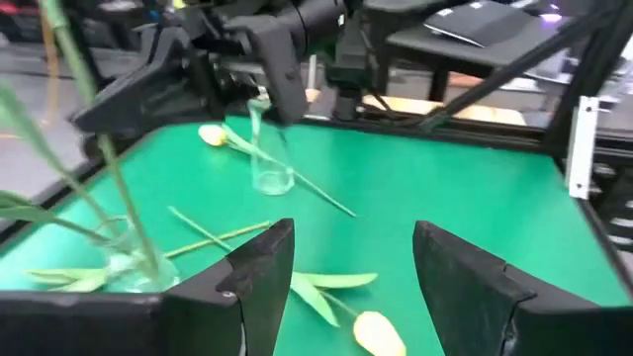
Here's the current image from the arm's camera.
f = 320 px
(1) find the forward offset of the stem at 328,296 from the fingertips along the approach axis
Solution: 0.18 m
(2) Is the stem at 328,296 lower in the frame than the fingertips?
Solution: yes
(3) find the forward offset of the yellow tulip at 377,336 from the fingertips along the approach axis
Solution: 0.13 m
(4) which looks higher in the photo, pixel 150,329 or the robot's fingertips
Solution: the robot's fingertips
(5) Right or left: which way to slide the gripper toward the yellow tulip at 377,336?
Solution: right
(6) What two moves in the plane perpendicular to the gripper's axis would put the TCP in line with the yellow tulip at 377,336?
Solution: 0.04 m right, 0.18 m down
